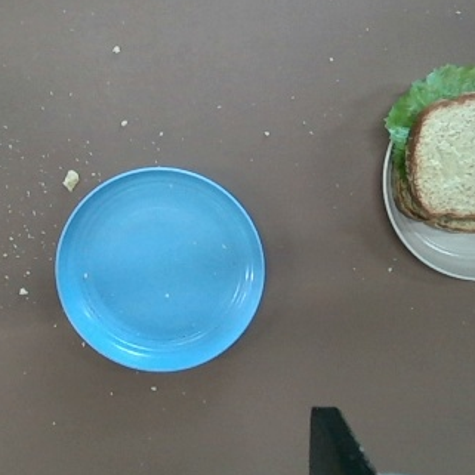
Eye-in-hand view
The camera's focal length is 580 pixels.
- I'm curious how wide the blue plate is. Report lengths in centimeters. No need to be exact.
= 20
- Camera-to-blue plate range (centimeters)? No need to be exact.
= 56
